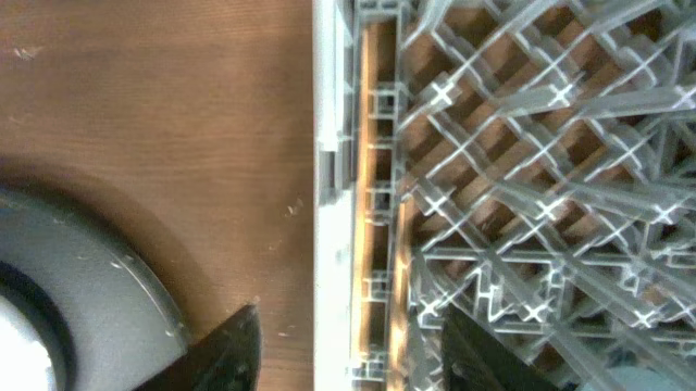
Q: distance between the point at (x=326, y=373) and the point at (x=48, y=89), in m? 0.305
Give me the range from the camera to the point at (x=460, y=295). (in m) 0.259
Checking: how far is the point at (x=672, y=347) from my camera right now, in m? 0.255
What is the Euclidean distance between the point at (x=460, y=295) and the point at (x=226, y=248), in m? 0.187
